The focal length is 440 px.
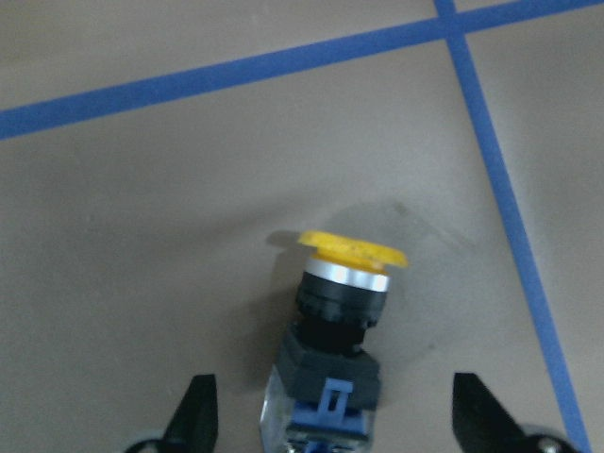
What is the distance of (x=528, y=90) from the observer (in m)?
0.203

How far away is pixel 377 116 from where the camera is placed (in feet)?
0.605

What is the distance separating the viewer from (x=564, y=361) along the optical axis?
198 mm

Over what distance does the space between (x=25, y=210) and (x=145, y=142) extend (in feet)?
0.155

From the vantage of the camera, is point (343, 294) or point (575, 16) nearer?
point (343, 294)

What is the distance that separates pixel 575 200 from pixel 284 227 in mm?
140

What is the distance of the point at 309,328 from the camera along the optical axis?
0.143 meters

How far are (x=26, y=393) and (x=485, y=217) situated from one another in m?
0.190

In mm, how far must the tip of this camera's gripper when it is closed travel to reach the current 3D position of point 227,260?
62

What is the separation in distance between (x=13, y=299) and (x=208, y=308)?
0.065 metres

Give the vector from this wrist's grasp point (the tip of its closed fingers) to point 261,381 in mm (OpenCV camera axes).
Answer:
(-29, 0, 4)

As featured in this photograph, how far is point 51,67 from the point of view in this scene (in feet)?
0.512

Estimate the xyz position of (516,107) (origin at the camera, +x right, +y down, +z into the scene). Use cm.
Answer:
(9.7, -5.5, 20.1)

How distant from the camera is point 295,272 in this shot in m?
0.172

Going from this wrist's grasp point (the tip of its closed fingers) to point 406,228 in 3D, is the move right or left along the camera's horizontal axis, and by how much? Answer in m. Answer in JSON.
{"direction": "right", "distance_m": 0.030}

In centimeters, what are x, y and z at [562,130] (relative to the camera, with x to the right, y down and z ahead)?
(12.1, -4.5, 20.6)

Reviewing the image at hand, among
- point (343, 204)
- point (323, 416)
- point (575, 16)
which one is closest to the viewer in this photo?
point (323, 416)

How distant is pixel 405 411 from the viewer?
7.04 inches

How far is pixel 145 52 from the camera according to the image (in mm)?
164

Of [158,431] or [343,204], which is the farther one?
[343,204]

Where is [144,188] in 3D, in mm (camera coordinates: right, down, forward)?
(-59, -14, 161)

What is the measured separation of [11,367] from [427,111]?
0.186m

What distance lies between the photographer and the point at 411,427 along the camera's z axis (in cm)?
17.9

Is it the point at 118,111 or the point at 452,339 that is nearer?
the point at 118,111

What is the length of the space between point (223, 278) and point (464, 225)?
0.348 ft

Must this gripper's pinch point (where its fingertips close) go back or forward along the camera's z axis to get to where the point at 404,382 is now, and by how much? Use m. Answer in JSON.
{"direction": "forward", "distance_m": 0.019}

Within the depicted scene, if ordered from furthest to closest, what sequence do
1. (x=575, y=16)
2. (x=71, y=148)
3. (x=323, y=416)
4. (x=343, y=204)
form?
(x=575, y=16) → (x=343, y=204) → (x=71, y=148) → (x=323, y=416)
